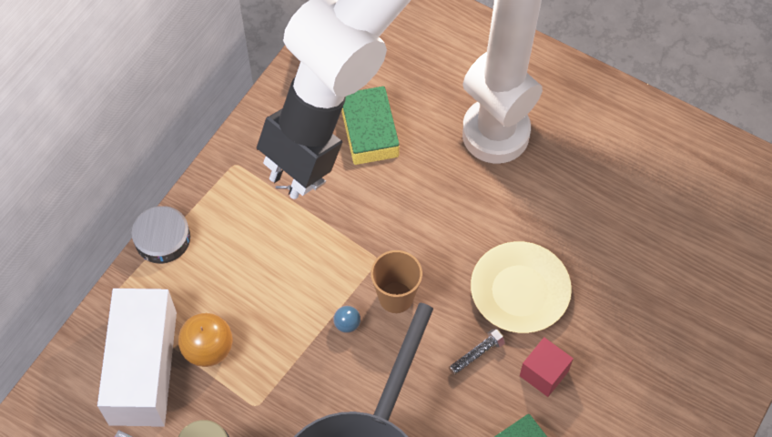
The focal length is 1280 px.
If I drew a straight line from the box located at 137,358 to the ball located at 347,319, how long would it be?
30 centimeters
Let me check the distance from the bolt located at 478,350 to the cube located at 545,367.
10 centimeters
Quick one: depth of the ball located at 347,319?
185 centimeters
From where this photo was taken, how far away is the cube located at 545,367?
180 centimeters
